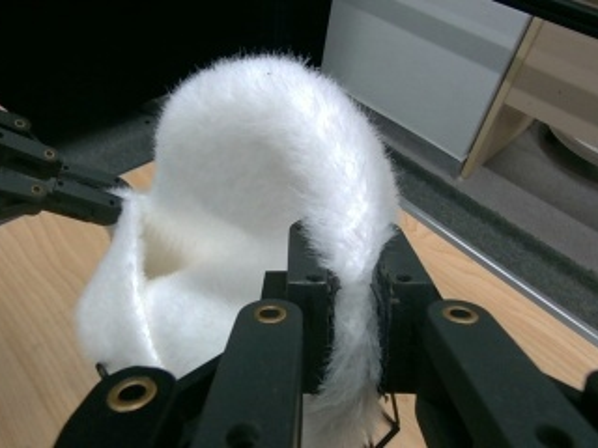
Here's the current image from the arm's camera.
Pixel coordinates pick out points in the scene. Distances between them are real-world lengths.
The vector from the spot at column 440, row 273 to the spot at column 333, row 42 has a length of 1.408 m.
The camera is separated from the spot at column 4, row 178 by 0.200 m.
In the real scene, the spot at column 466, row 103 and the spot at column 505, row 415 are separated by 1.465 m, point to point.
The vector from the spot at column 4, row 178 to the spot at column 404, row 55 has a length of 1.437 m.
